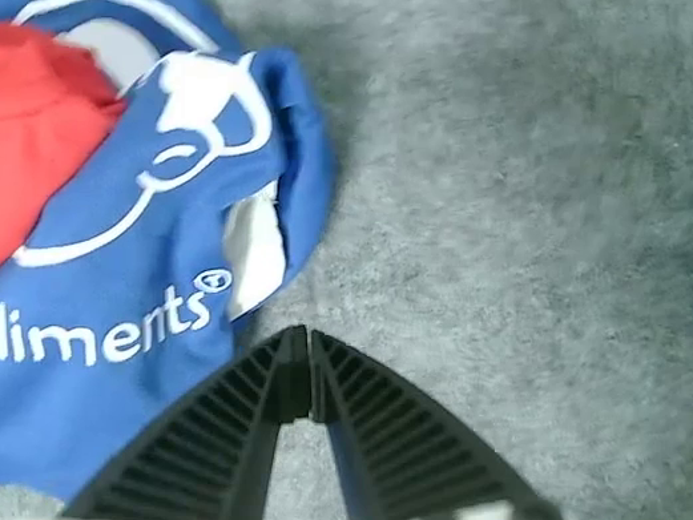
From the viewpoint of this photo, the blue shirt located at (121, 265) is 7.6 in away.
Between point (31, 212) and point (643, 37), the more distant from the lens is point (643, 37).
By my estimate, point (189, 511) is 3.2 in from the camera.
From the camera's viewpoint, the farther of point (190, 125) and point (204, 399) is point (190, 125).
The camera sees point (371, 282) at a depth of 10.1 in.
